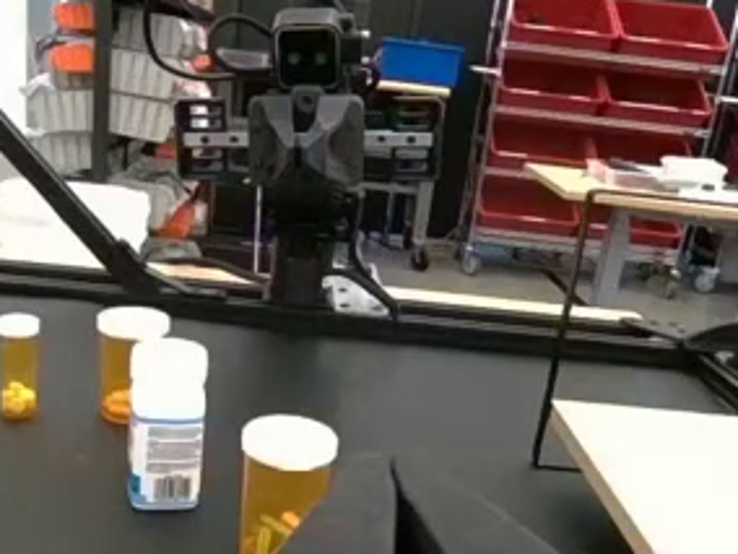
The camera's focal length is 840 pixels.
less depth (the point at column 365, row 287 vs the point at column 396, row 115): The point at column 396, row 115.
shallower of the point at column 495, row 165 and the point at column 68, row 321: The point at column 68, row 321.
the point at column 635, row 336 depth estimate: 82 centimeters.
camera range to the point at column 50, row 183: 72 centimeters.
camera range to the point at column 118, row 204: 236 centimeters.
